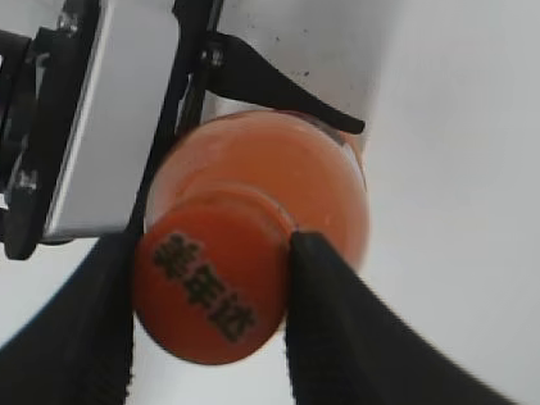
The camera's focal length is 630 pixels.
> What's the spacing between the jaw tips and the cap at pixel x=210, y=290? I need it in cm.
About 1.3 cm.
